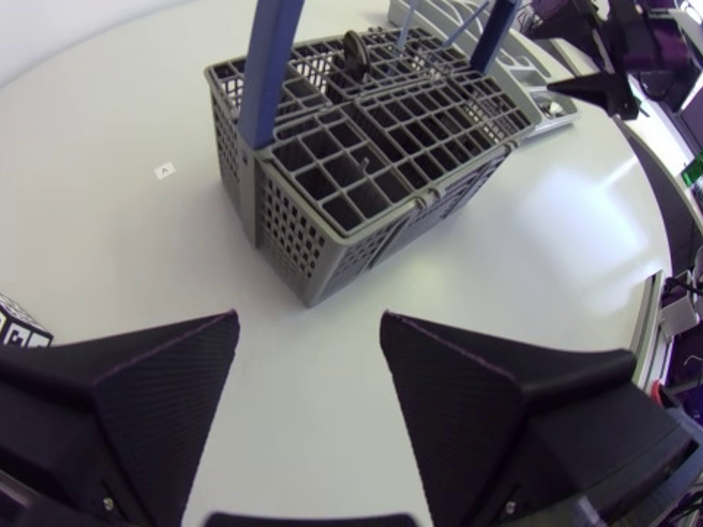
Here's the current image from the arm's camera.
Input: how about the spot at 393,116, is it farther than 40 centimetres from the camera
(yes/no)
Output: No
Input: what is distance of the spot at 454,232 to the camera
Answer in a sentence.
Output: Along the camera's viewing axis, the spot at 454,232 is 31.6 centimetres out.
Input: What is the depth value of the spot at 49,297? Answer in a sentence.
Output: The distance from the camera to the spot at 49,297 is 18.9 centimetres.
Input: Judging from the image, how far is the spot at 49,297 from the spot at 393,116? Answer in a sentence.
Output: The spot at 49,297 and the spot at 393,116 sit about 29.9 centimetres from each other.
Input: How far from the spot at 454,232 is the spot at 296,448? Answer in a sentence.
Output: The spot at 454,232 lies at a distance from the spot at 296,448 of about 23.8 centimetres.
